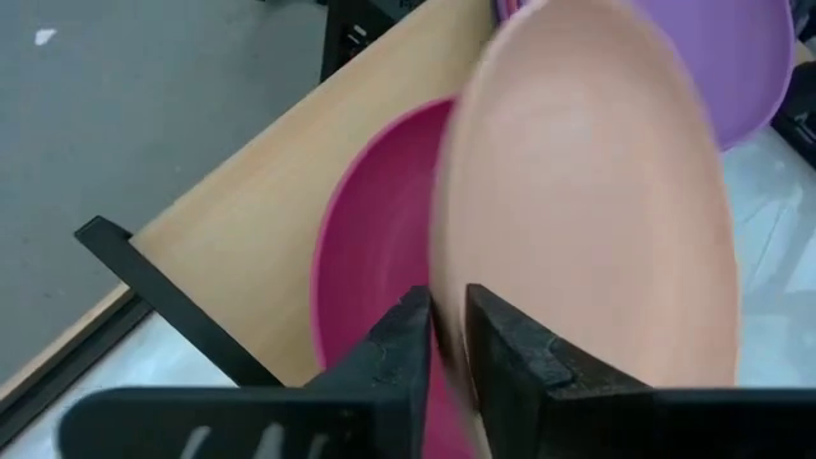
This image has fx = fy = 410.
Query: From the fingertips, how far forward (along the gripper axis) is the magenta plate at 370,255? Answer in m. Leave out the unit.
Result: 0.114
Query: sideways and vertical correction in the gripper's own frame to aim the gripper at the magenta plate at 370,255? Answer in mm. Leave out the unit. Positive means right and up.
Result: [-33, -34]
